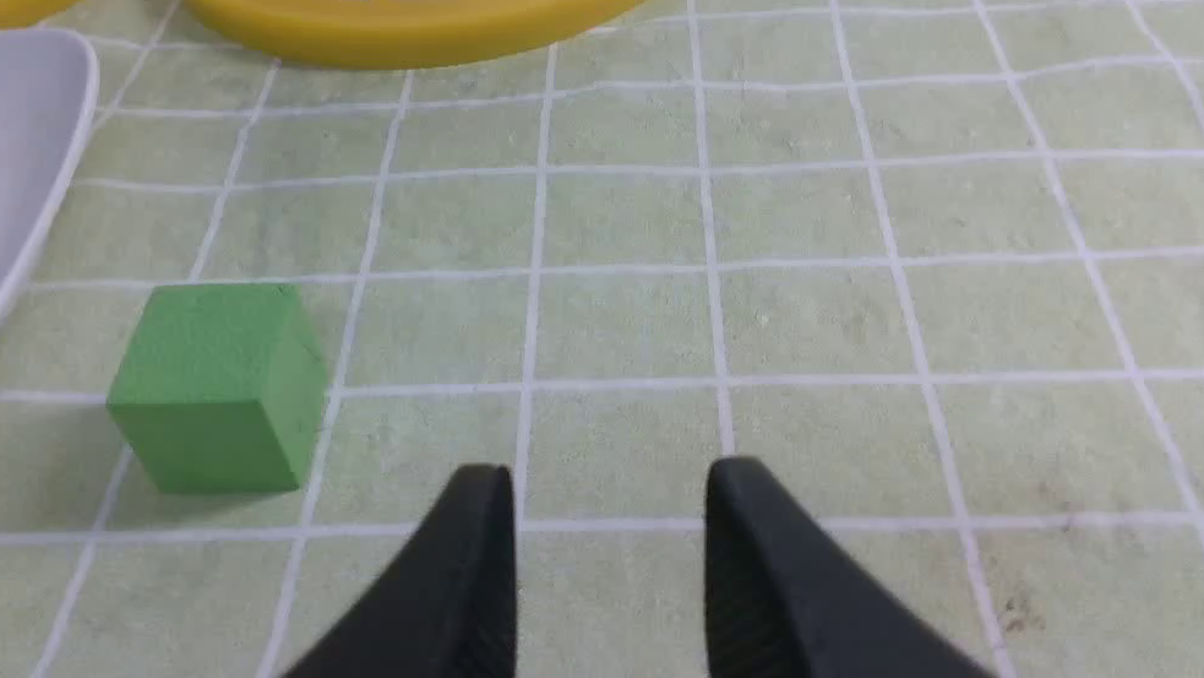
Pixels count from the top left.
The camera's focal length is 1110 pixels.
Depth of the green cube from the viewer? [centimeters] A rough figure will do. Format: JSON
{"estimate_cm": 24}
the green cube how wide
[centimeters] A rough figure will do. Format: JSON
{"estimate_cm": 5}
